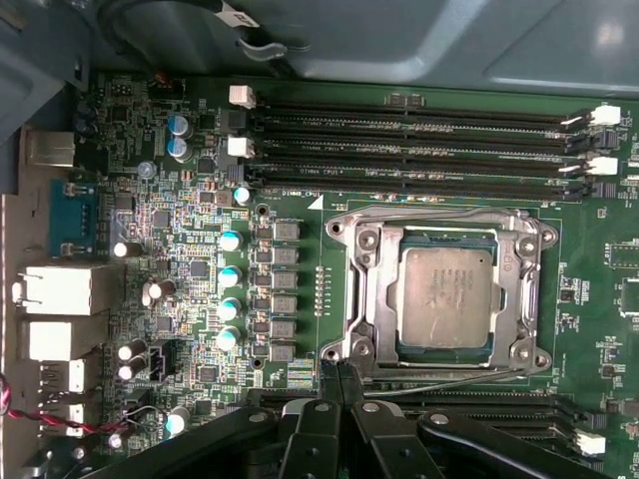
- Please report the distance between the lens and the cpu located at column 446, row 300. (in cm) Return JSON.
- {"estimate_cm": 16.9}
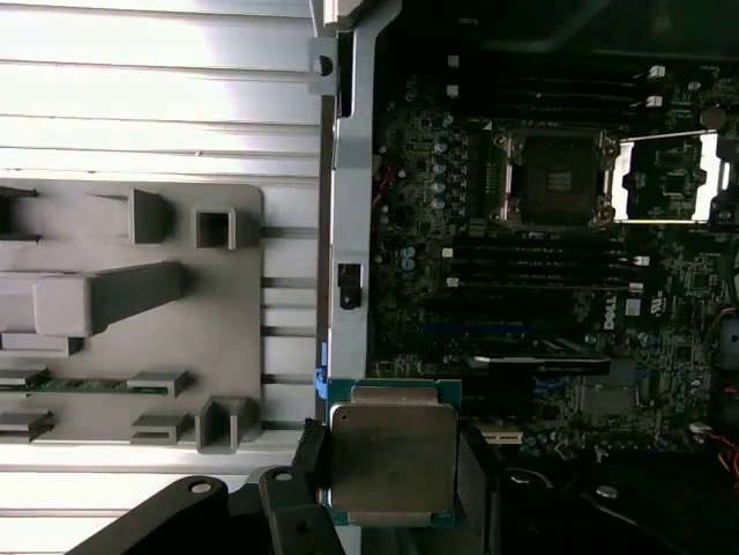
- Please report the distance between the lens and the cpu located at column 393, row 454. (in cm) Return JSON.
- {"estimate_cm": 15.0}
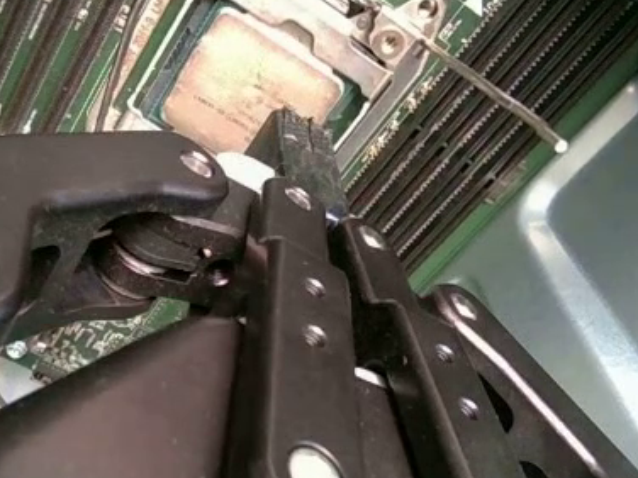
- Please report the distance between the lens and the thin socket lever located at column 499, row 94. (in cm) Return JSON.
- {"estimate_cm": 21.0}
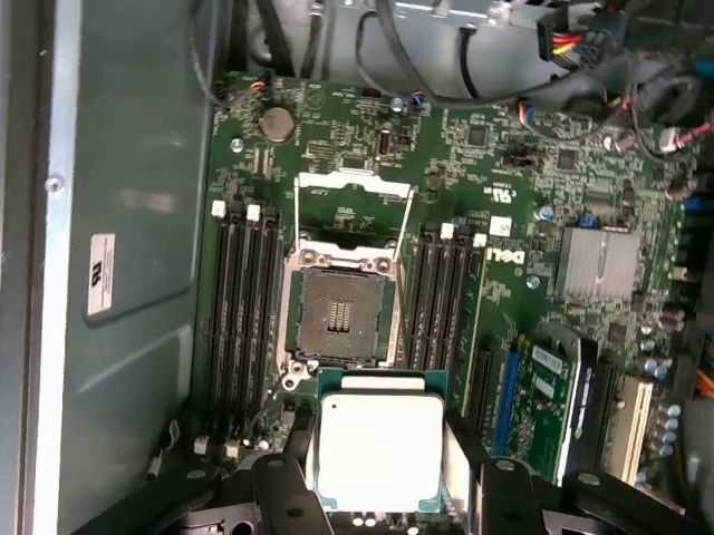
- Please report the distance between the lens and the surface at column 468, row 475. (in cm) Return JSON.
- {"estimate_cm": 11.6}
